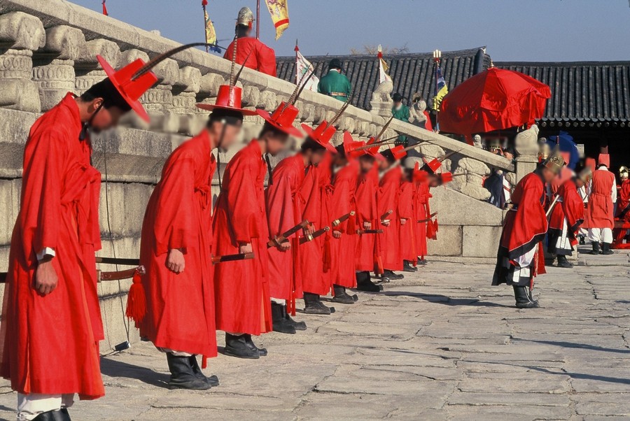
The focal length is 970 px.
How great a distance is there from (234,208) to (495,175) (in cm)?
1092

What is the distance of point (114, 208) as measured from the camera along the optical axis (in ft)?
23.8

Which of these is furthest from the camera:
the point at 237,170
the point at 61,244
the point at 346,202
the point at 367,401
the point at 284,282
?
the point at 346,202

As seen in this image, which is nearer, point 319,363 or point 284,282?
point 319,363

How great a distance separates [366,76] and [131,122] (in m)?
34.2

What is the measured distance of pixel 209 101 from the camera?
28.5ft

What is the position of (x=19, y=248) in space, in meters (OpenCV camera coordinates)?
(-1.41, 0.18, 4.65)

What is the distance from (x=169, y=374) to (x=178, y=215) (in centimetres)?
125

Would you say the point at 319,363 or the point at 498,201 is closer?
the point at 319,363

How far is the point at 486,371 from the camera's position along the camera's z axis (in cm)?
683

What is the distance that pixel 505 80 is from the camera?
1368cm

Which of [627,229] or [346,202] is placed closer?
[346,202]

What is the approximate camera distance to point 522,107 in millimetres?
12297

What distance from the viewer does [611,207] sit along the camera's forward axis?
2008 centimetres

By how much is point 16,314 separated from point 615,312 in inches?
289

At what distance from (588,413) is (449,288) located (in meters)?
7.25

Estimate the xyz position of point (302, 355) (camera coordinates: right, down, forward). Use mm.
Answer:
(-94, 1111, 7445)

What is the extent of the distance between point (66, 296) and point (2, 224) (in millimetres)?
1437

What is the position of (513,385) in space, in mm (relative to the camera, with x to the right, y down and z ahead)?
(1286, 1136, 6309)

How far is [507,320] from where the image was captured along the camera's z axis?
31.7 feet

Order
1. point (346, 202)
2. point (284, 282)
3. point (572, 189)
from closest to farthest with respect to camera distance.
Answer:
point (284, 282) < point (346, 202) < point (572, 189)

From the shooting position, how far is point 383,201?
43.0 feet

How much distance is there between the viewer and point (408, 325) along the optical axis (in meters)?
9.29
